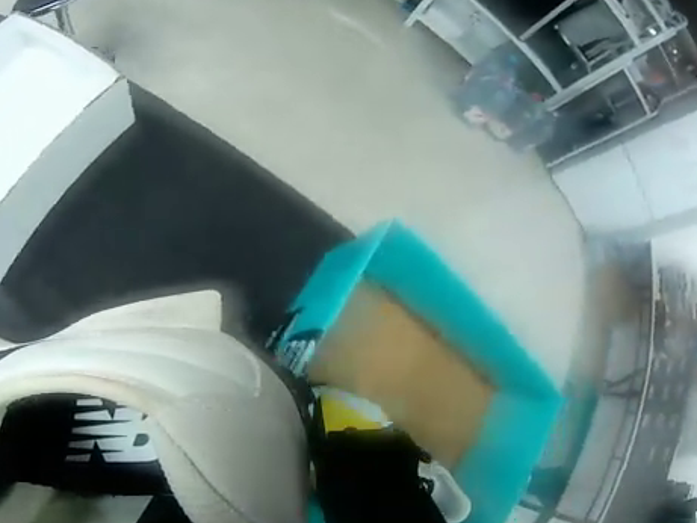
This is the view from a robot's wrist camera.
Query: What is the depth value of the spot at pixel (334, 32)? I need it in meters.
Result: 1.587 meters.
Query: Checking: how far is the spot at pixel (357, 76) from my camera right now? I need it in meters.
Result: 1.558 meters.
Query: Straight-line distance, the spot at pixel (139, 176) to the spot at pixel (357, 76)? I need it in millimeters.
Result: 1564 millimeters.
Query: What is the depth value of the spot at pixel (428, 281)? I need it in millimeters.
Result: 335 millimeters.
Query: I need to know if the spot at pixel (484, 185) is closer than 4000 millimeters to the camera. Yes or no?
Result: Yes.
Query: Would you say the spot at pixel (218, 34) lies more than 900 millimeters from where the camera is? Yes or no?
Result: Yes.
